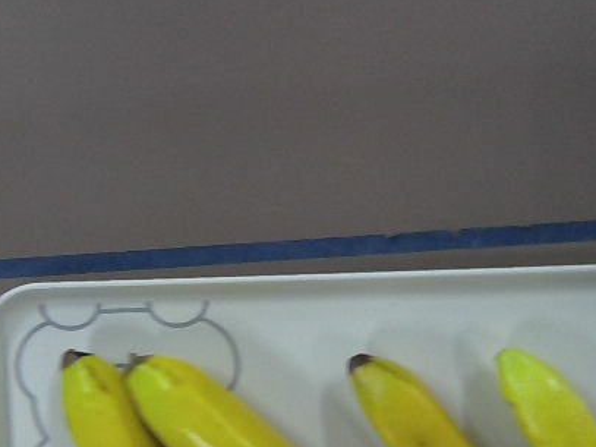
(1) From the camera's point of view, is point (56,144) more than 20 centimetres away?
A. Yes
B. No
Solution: A
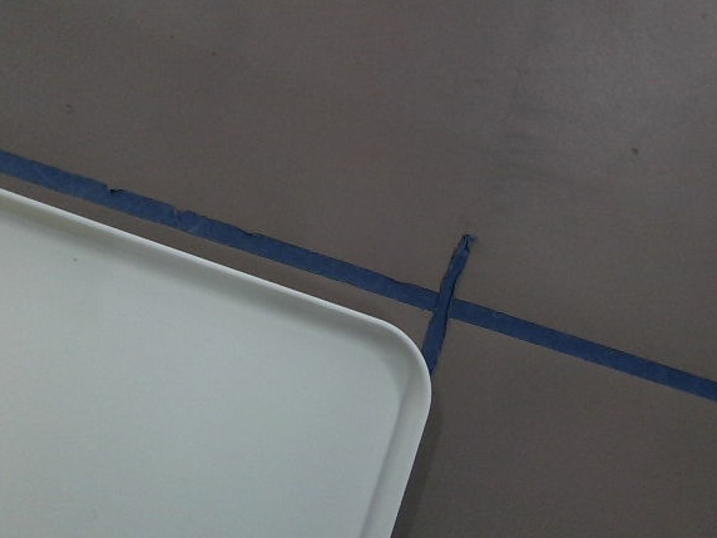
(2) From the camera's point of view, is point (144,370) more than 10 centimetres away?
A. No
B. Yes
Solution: B
